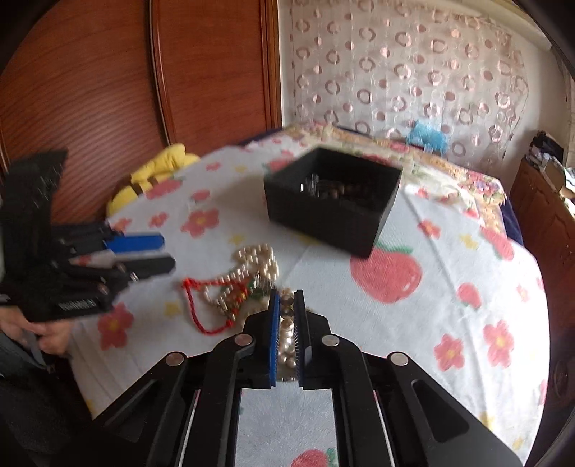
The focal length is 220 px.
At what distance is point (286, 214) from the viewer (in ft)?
0.79

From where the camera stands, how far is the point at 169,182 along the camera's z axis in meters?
0.37

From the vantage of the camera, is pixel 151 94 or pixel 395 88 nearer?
pixel 151 94

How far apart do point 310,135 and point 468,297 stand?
48.62 inches

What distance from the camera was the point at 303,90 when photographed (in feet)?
6.06

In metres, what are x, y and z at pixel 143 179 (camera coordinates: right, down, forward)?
(-0.425, -0.187, 0.543)

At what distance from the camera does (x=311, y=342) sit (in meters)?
0.08

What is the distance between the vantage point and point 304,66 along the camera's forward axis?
1652mm

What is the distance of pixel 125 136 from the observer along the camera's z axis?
2.015 feet

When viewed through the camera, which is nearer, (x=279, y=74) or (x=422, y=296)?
(x=422, y=296)

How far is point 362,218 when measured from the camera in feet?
0.61

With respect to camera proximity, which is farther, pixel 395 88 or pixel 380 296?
pixel 395 88

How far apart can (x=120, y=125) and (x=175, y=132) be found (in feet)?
0.84

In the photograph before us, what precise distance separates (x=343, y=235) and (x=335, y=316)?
79 millimetres

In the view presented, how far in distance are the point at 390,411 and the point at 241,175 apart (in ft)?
1.20

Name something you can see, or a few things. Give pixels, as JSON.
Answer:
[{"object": "pearl strand", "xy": [288, 341]}]

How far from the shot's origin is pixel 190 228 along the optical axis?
0.27 metres

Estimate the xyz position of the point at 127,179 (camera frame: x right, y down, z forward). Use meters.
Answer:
(-0.484, -0.191, 0.529)
